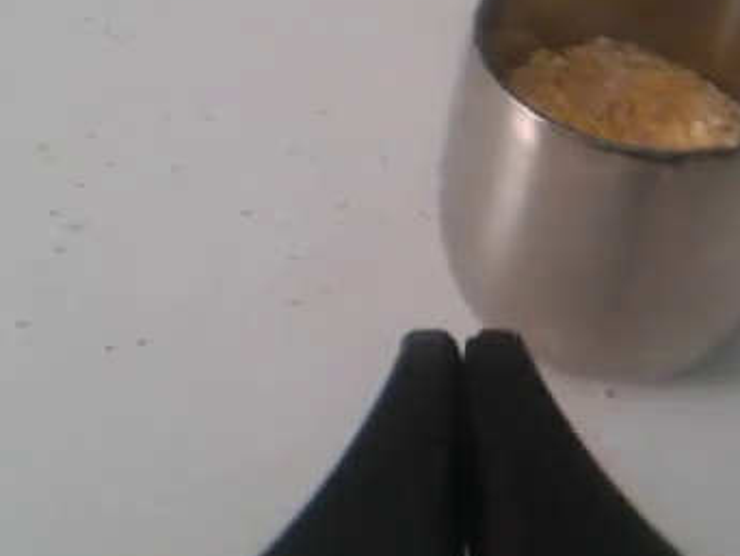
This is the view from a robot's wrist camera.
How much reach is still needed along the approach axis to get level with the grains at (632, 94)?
That'd be 113 mm.

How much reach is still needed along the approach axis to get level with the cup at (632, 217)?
That'd be 69 mm.

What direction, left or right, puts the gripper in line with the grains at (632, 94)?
The grains at (632, 94)? right.

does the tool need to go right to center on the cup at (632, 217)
yes

